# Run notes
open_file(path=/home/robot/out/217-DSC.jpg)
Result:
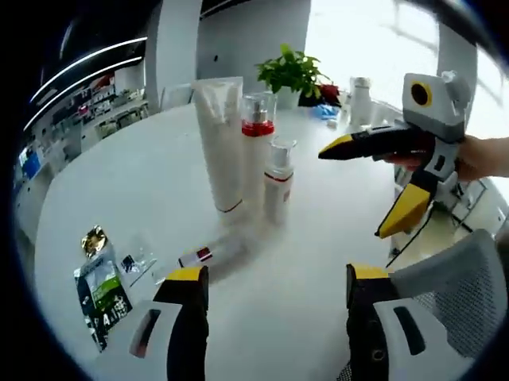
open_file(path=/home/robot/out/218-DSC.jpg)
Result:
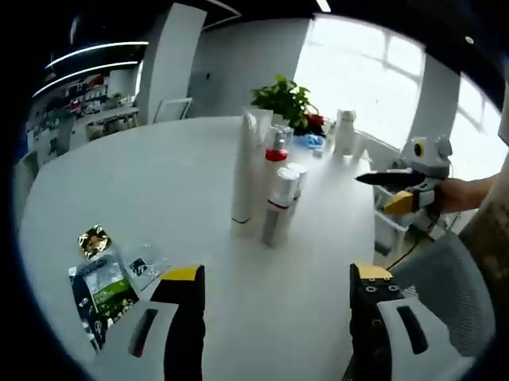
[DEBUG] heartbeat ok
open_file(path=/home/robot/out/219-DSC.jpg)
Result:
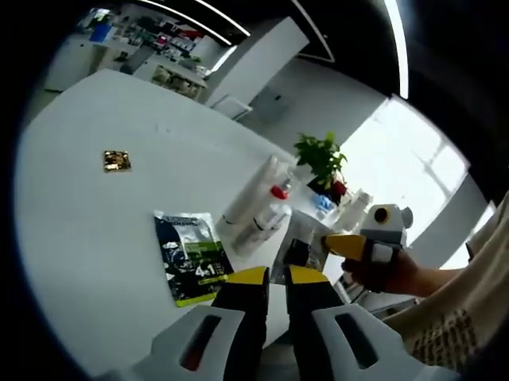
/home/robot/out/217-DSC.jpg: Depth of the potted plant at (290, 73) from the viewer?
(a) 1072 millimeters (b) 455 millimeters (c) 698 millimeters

(c)

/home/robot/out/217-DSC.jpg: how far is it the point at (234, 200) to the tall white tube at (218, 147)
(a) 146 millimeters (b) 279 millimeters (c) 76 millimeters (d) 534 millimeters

(c)

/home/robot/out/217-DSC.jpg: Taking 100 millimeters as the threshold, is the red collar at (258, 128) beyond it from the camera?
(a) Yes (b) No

(a)

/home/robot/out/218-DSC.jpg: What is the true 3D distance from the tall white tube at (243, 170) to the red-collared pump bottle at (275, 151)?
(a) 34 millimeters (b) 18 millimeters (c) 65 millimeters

(c)

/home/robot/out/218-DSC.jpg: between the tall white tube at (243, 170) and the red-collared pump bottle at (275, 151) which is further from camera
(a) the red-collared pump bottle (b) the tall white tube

(a)

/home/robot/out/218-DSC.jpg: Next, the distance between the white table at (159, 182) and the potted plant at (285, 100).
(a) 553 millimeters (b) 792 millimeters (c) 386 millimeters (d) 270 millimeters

(b)

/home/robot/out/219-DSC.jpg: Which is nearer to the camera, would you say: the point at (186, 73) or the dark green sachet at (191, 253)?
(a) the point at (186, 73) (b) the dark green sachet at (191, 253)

(b)

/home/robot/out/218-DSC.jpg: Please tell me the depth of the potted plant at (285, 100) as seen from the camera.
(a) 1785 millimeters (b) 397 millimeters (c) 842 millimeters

(c)

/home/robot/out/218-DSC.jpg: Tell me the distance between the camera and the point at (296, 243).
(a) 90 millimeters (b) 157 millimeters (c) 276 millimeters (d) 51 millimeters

(c)

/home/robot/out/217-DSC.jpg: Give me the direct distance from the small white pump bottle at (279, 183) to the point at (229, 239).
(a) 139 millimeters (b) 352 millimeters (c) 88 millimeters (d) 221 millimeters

(c)

